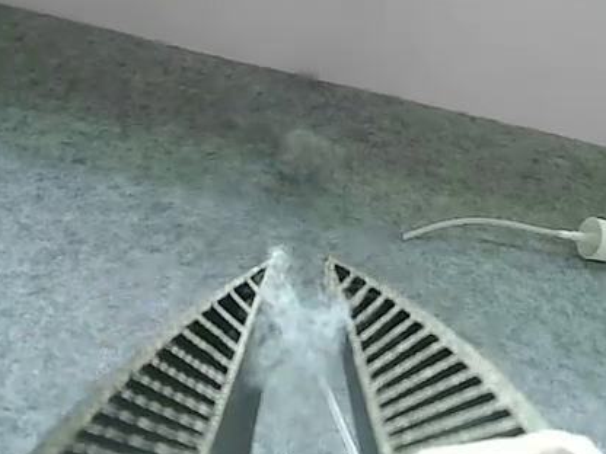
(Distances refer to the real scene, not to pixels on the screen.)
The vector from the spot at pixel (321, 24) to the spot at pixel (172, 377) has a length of 381 millimetres.
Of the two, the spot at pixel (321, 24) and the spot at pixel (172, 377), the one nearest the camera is the spot at pixel (172, 377).
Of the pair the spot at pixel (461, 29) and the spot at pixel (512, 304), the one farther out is the spot at pixel (461, 29).
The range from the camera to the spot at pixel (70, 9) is 459 millimetres.
